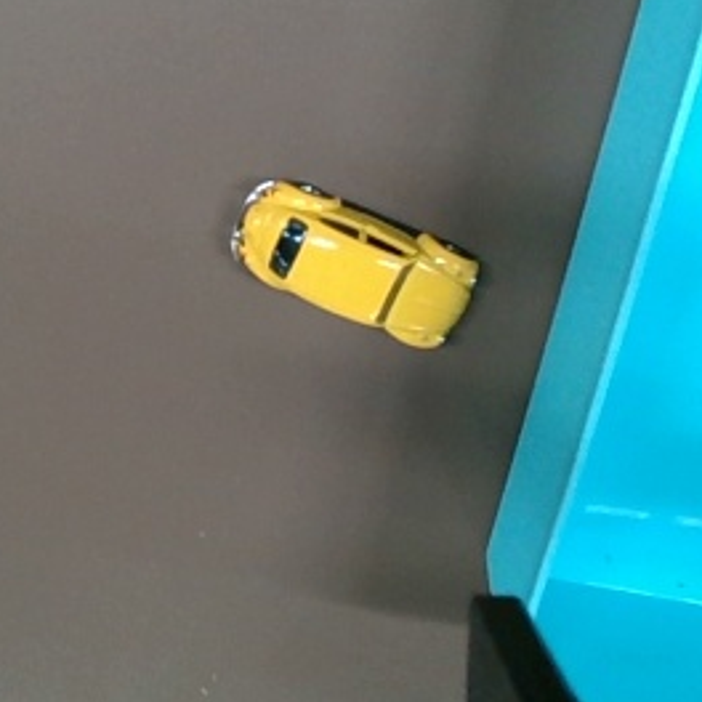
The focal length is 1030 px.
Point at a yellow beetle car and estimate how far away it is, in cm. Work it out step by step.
Pixel: (304, 240)
Edges: (239, 215), (463, 307)
Size in the image = √((463 - 239)² + (307 - 215)²) = 242 px
Real size ≈ 10.6 cm
Depth = focal length · real size / size in the image = 1030 · 10.6 / 242 = 45.1 cm
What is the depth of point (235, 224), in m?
0.468
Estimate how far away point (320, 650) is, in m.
0.531
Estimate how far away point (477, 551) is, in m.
0.509
